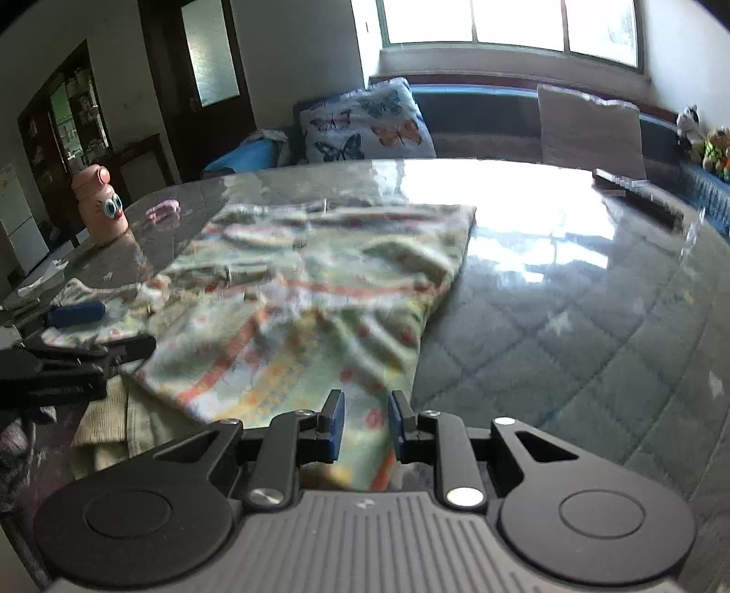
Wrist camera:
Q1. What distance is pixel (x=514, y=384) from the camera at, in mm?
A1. Approximately 184 millimeters.

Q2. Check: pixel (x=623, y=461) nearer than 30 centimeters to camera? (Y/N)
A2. Y

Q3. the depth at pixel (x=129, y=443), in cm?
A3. Maybe 16.1 centimeters.

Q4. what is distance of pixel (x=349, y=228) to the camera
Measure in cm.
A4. Estimated at 35.7 centimeters.

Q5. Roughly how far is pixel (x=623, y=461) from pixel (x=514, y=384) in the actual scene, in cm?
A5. About 8.3 centimeters.

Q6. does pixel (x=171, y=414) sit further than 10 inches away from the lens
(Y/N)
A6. N

